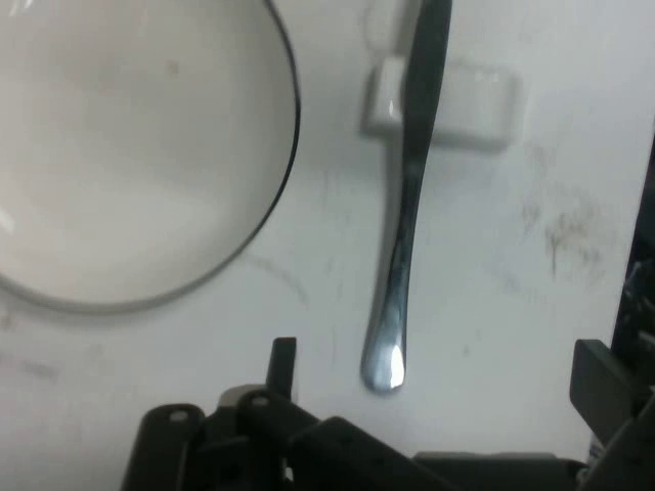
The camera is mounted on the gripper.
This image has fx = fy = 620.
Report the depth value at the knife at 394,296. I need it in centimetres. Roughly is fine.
~31 centimetres
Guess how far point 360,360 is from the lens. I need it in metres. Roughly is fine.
~0.31 metres
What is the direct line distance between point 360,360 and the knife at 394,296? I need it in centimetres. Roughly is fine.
~4 centimetres
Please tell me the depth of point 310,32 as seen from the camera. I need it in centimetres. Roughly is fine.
~31 centimetres
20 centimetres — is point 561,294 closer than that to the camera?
no
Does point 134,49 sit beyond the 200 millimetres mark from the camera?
yes
